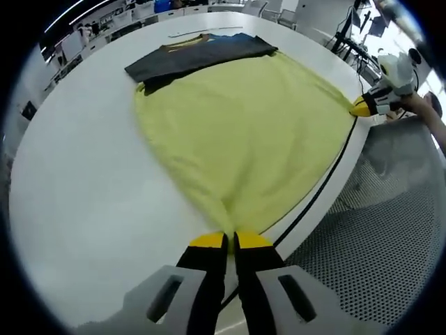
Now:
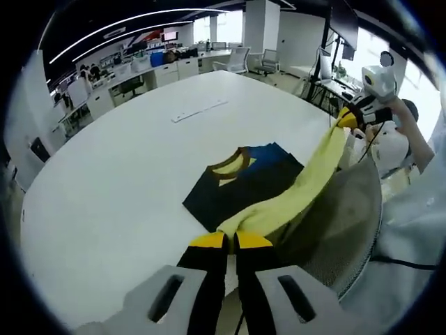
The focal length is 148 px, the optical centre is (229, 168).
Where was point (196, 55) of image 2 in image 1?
[207, 4]
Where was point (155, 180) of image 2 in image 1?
[126, 89]
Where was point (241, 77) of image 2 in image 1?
[257, 18]
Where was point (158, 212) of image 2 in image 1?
[115, 130]
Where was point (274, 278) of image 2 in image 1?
on the gripper
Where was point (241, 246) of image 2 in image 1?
on the gripper
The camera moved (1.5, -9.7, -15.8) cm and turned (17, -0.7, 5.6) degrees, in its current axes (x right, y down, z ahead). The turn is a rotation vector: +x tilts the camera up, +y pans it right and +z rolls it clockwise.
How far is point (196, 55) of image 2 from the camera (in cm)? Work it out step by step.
In image 1: (207, 4)
Lens distortion: too large to triangulate
Depth by eye ≈ 203.7 cm
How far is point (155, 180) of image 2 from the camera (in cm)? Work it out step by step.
In image 1: (126, 89)
Lens distortion: too large to triangulate
Depth by eye ≈ 38.0 cm
